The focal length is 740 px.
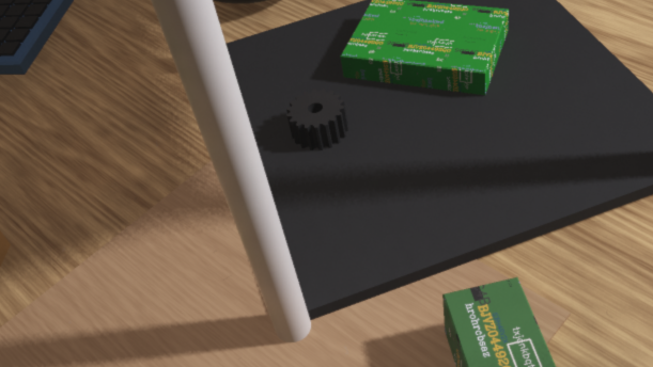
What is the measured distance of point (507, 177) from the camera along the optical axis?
46.7 cm

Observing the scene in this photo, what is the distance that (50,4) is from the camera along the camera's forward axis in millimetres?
693

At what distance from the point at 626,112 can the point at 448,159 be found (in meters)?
0.124

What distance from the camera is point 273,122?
53.7 cm

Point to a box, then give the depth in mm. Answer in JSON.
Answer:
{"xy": [426, 45], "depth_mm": 538}

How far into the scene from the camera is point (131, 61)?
2.090 feet

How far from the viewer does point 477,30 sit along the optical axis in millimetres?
541

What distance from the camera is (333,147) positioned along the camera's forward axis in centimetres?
50.9

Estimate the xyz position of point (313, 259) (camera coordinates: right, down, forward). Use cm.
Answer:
(-0.8, 4.6, 44.5)

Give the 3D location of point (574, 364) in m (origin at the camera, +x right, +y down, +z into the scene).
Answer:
(0.131, 0.096, 0.387)

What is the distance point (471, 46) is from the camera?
1.736ft

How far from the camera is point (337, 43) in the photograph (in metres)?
0.591

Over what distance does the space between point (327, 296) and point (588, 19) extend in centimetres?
32.4

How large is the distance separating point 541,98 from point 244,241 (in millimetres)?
258
